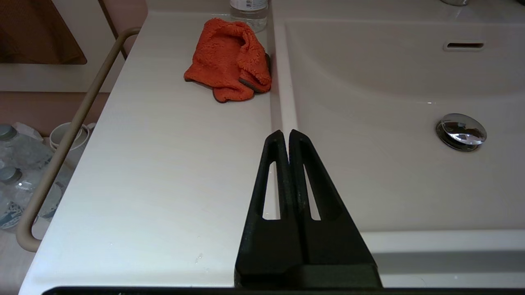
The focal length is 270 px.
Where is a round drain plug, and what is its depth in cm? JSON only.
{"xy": [460, 130], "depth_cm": 41.4}
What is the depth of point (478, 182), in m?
0.364
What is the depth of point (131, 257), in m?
0.237
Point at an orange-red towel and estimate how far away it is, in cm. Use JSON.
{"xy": [228, 68], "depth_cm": 35.9}
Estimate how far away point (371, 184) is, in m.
0.349
